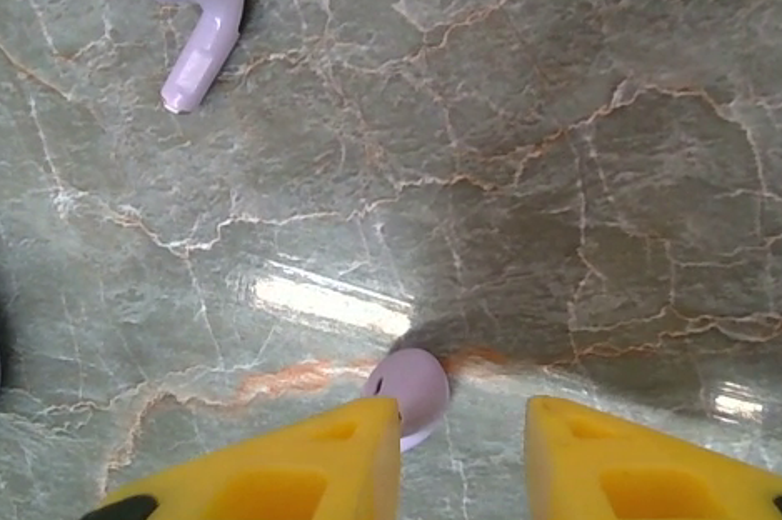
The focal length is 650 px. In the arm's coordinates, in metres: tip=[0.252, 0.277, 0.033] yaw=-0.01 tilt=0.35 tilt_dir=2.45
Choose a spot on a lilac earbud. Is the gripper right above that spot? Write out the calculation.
Lilac earbud: at (416, 387)
Spot straight below the gripper: (490, 367)
Offset right in the picture ≈ -0.010 m
Offset up in the picture ≈ -0.001 m
Picture right, in the arm's axes = (cos(yaw), sin(yaw)) = (cos(-0.01), sin(-0.01)) = (1.000, -0.010)
Picture up, in the arm's axes = (-sin(yaw), cos(yaw)) = (0.010, 1.000)
Move = offset right * picture right + offset up * picture up = -0.010 * (1.000, -0.010) + (-0.001) * (0.010, 1.000) = (-0.010, -0.001) m
Goal = tip + move = (0.252, 0.277) + (-0.010, -0.001) = (0.242, 0.276) m
Length of the move = sqrt((-0.010)^2 + (-0.001)^2) = 0.010 m
Lined up (within 0.02 m)? 0.010 < 0.02, so yes
